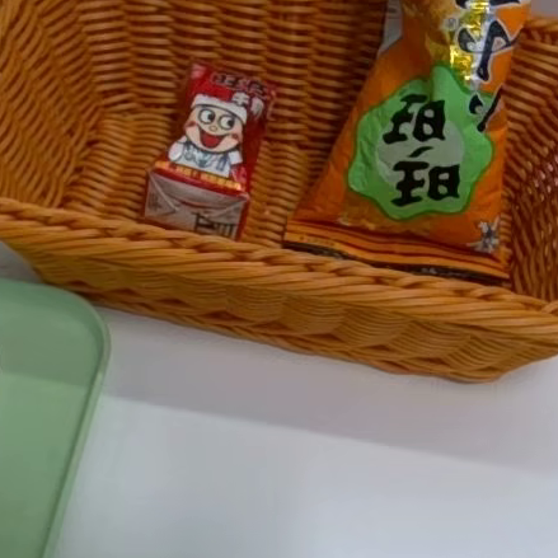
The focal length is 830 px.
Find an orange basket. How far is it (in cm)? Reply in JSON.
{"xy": [116, 8], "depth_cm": 41.6}
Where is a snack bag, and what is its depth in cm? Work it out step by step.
Position in the image: (201, 176)
Edge pixels: (173, 142), (255, 162)
Size in the image = √((255 - 173)² + (162 - 142)²) = 84 px
Actual size ≈ 3.8 cm
Depth = focal length · actual size / size in the image = 830 · 3.8 / 84 = 37.5 cm
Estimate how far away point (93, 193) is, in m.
0.408
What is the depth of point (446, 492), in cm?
35.0
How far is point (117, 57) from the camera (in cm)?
42.8
